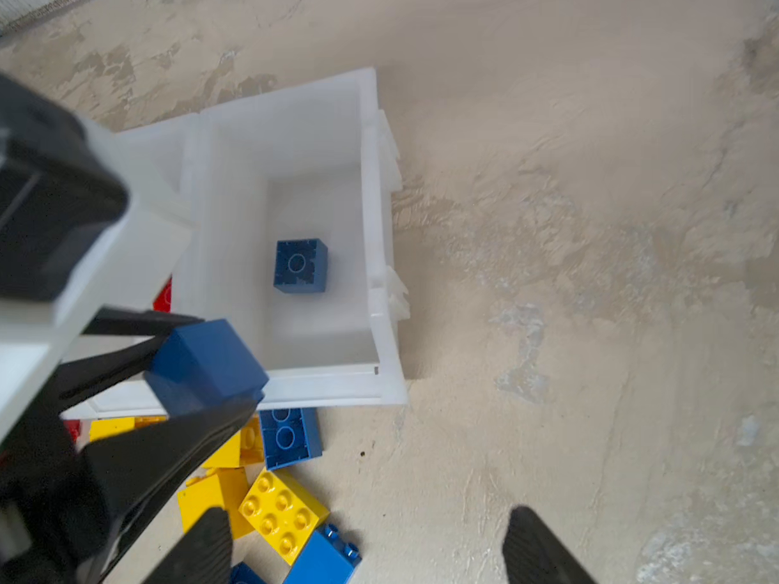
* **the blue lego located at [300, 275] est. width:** 3.8 centimetres
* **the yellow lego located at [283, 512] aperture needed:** 4.7 centimetres
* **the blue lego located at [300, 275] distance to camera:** 30.1 centimetres
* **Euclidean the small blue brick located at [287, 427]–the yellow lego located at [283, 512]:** 4.8 centimetres
